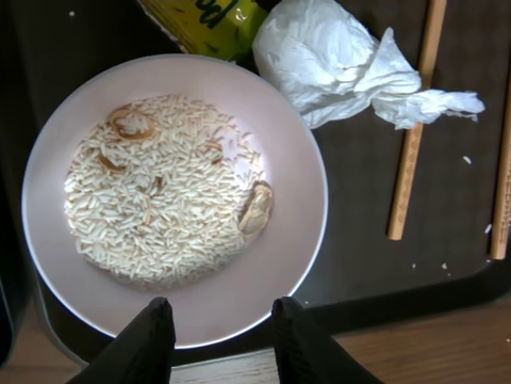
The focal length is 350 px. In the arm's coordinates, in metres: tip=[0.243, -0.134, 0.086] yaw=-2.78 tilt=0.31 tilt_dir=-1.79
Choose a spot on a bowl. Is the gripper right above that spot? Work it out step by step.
Bowl: at (223, 304)
Where the gripper would land: (189, 229)
Error right in the picture: about 0.014 m
Error up in the picture: about -0.035 m
Picture right, in the arm's axes = (cos(yaw), sin(yaw)) = (cos(-2.78), sin(-2.78)) = (-0.935, -0.354)
Picture up, in the arm's axes = (-sin(yaw), cos(yaw)) = (0.354, -0.935)
Move = error right * picture right + error up * picture up = 0.014 * (-0.935, -0.354) + (-0.035) * (0.354, -0.935) = (-0.025, 0.028) m
New position = tip + move = (0.243, -0.134) + (-0.025, 0.028) = (0.218, -0.106) m
Length of the move = sqrt((-0.025)^2 + 0.028^2) = 0.038 m
Lined up (within 0.02 m)? 0.038 >= 0.02, so no
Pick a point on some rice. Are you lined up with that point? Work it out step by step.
Rice: at (154, 211)
Where the gripper would land: (189, 229)
Error right in the picture: about -0.018 m
Error up in the picture: about 0.010 m
Picture right, in the arm's axes = (cos(yaw), sin(yaw)) = (cos(-2.78), sin(-2.78)) = (-0.935, -0.354)
Picture up, in the arm's axes = (-sin(yaw), cos(yaw)) = (0.354, -0.935)
Move = error right * picture right + error up * picture up = -0.018 * (-0.935, -0.354) + 0.010 * (0.354, -0.935) = (0.020, -0.003) m
New position = tip + move = (0.243, -0.134) + (0.020, -0.003) = (0.263, -0.137) m
Length of the move = sqrt(0.020^2 + (-0.003)^2) = 0.02022 m
Lined up (within 0.02 m)? 0.02022 >= 0.02, so no
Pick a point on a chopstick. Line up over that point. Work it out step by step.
Chopstick: at (395, 230)
Where the gripper would land: (189, 229)
Error right in the picture: about 0.119 m
Error up in the picture: about -0.008 m
Picture right, in the arm's axes = (cos(yaw), sin(yaw)) = (cos(-2.78), sin(-2.78)) = (-0.935, -0.354)
Picture up, in the arm's axes = (-sin(yaw), cos(yaw)) = (0.354, -0.935)
Move = error right * picture right + error up * picture up = 0.119 * (-0.935, -0.354) + (-0.008) * (0.354, -0.935) = (-0.114, -0.035) m
New position = tip + move = (0.243, -0.134) + (-0.114, -0.035) = (0.129, -0.169) m
Length of the move = sqrt((-0.114)^2 + (-0.035)^2) = 0.119 m
Lined up before the move (within 0.02 m)? 0.119 >= 0.02, so no
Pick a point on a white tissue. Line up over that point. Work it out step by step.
White tissue: at (336, 73)
Where the gripper would land: (189, 229)
Error right in the picture: about 0.067 m
Error up in the picture: about 0.075 m
Picture right, in the arm's axes = (cos(yaw), sin(yaw)) = (cos(-2.78), sin(-2.78)) = (-0.935, -0.354)
Picture up, in the arm's axes = (-sin(yaw), cos(yaw)) = (0.354, -0.935)
Move = error right * picture right + error up * picture up = 0.067 * (-0.935, -0.354) + 0.075 * (0.354, -0.935) = (-0.036, -0.094) m
New position = tip + move = (0.243, -0.134) + (-0.036, -0.094) = (0.207, -0.228) m
Length of the move = sqrt((-0.036)^2 + (-0.094)^2) = 0.101 m
Lined up before the move (within 0.02 m)? 0.101 >= 0.02, so no
